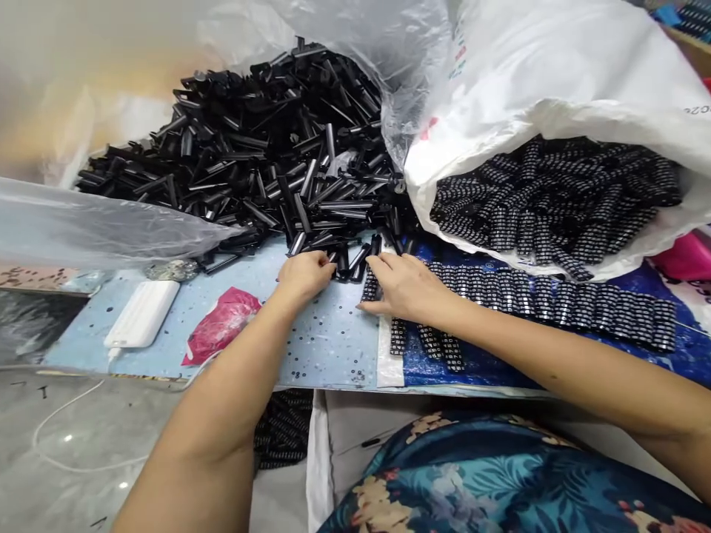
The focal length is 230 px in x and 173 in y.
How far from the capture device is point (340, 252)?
1.429 ft

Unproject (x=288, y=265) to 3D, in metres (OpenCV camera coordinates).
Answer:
(-0.102, -0.003, 0.356)

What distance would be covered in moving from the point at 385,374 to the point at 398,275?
7.20 inches

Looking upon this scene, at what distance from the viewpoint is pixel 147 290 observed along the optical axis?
418 mm

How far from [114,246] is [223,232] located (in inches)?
7.15

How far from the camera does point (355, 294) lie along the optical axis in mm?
399

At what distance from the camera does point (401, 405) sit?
36.8 centimetres

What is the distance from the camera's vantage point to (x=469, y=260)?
41.6 centimetres

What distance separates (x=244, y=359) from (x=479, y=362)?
0.301 metres

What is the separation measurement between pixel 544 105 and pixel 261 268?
0.499 metres

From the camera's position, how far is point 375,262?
1.087 ft

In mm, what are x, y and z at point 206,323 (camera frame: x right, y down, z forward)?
(-224, 114, 348)

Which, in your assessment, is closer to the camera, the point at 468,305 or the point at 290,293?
the point at 468,305

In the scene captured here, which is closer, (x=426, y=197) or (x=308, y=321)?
(x=426, y=197)

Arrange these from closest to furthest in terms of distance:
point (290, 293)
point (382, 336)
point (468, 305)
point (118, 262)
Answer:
point (468, 305)
point (290, 293)
point (382, 336)
point (118, 262)

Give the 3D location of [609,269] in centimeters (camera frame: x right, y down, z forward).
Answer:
(39.8, 0.5, 36.0)

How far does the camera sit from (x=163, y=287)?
42.7 centimetres

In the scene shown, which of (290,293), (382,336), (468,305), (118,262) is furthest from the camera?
(118,262)

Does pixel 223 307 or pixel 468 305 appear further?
pixel 223 307

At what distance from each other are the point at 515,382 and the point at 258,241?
50.1 cm

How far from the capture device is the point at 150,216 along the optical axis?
1.215 feet

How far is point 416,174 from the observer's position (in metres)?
0.382

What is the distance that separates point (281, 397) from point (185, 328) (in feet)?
1.786
